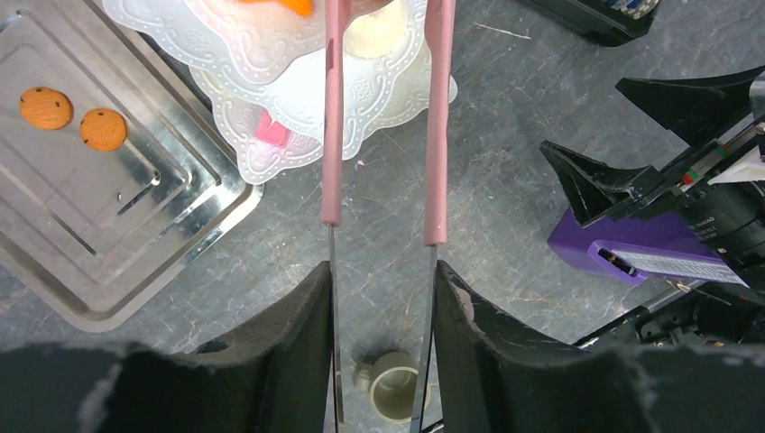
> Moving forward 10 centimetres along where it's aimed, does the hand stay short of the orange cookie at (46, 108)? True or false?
True
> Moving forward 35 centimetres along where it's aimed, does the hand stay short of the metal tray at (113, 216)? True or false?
False
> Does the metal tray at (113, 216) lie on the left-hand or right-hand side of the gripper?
Left
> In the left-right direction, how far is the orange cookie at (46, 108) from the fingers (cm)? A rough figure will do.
33 centimetres left
